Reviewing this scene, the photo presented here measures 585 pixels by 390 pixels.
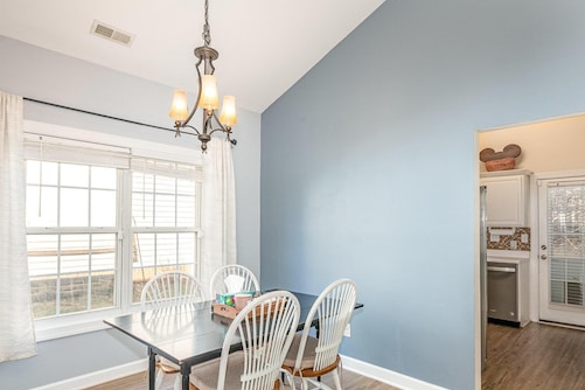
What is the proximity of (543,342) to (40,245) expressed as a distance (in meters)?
5.16

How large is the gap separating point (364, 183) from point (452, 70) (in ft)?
3.77

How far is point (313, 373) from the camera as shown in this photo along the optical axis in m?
2.22

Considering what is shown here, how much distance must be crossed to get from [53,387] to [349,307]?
7.76 feet

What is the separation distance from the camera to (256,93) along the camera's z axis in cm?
406

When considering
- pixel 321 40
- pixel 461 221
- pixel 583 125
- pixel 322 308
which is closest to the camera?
pixel 322 308

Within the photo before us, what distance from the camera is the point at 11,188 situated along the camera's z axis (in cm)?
257

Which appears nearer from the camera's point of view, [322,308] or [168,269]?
[322,308]

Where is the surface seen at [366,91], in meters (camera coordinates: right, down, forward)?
(0.68, -0.95, 3.35)

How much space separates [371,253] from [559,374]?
6.61 ft

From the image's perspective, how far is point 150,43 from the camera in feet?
10.0

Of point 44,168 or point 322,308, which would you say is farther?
point 44,168

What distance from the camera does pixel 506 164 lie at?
16.3 ft

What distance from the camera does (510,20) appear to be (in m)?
2.53

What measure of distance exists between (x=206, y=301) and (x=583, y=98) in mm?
2928

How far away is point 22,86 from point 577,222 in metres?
6.11

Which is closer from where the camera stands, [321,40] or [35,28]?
[35,28]

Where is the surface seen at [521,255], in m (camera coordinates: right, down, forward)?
(3.22, 0.85, 4.92)

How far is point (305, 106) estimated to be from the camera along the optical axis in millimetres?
3906

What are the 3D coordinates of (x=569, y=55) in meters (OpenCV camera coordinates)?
(1.74, -0.87, 2.27)

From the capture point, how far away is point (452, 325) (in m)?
2.65

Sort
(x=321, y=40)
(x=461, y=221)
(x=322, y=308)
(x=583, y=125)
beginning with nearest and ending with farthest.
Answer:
(x=322, y=308) → (x=461, y=221) → (x=321, y=40) → (x=583, y=125)

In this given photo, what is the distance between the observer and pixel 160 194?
358 cm
